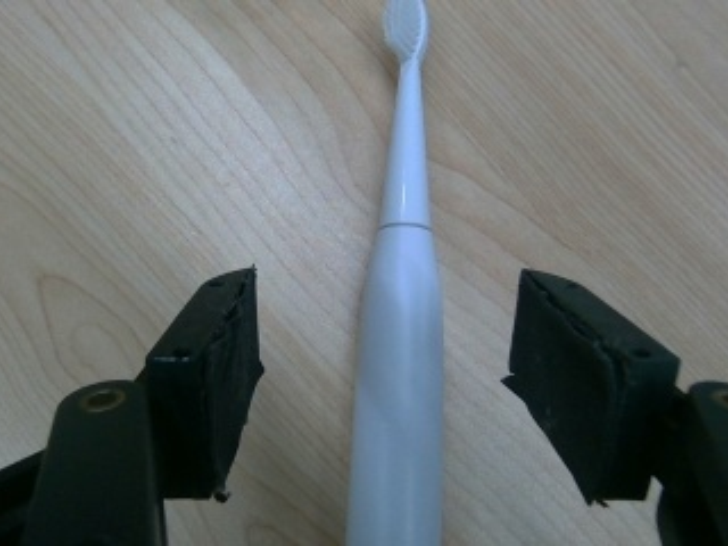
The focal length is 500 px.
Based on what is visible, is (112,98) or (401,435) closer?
(401,435)

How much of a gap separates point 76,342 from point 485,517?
133 millimetres

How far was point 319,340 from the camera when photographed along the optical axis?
15.2 centimetres

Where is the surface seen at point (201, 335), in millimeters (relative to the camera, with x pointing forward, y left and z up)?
(73, 24, -9)

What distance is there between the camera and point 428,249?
142 millimetres

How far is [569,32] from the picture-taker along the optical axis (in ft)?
0.59

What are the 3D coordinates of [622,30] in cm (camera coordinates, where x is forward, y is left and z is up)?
(18.3, -9.4, 8.9)

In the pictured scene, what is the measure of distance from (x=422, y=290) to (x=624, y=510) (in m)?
0.09

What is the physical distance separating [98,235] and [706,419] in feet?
0.52

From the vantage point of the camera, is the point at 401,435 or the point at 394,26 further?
the point at 394,26

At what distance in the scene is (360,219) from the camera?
6.34 inches

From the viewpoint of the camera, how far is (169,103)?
0.538ft

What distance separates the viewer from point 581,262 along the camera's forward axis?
0.538 feet

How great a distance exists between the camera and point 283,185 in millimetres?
161

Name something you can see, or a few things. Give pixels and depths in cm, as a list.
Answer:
- toothbrush (399,342): 13.5 cm

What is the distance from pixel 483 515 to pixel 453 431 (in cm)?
2.5

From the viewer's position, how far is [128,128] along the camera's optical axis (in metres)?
0.16

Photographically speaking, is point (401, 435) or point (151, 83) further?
point (151, 83)
